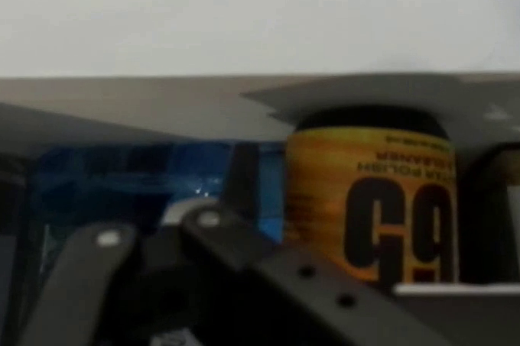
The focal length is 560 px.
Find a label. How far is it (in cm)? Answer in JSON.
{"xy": [368, 173], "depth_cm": 13.6}
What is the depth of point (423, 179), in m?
0.140
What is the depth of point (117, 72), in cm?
12.6
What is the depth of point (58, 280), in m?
0.096
